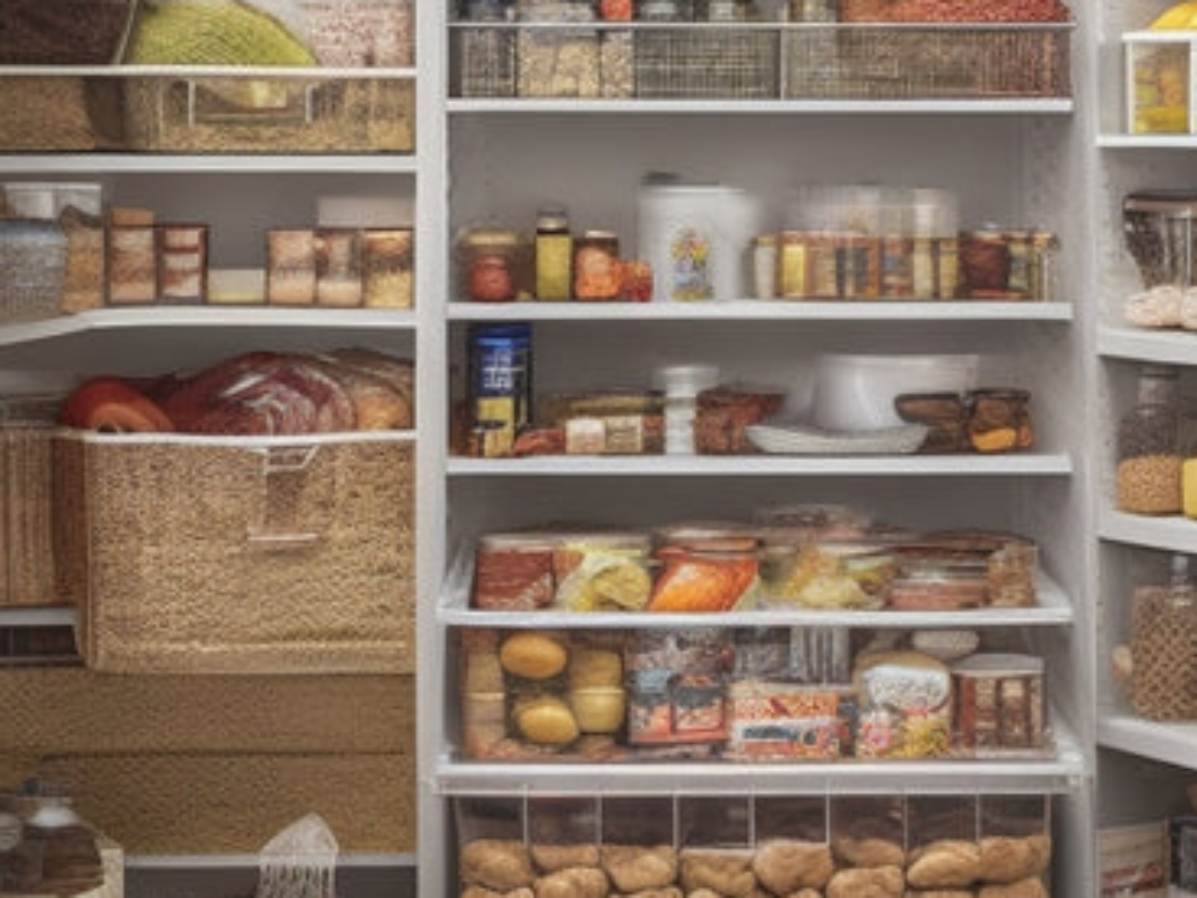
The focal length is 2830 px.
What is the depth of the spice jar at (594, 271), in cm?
458.6
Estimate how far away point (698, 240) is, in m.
4.609
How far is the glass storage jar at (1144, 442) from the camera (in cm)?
451.2
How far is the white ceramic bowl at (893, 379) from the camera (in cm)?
464.5
